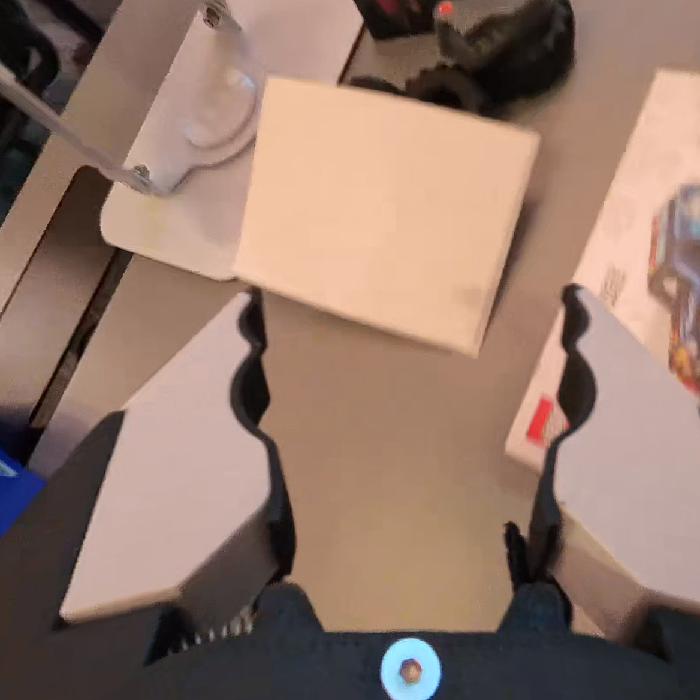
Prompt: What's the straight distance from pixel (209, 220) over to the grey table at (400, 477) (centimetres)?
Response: 21.5 cm

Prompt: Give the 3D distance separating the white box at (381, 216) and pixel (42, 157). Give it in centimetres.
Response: 37.9 cm

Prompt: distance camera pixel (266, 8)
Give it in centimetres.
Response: 36.0 cm

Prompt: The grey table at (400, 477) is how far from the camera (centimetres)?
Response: 23.3 cm

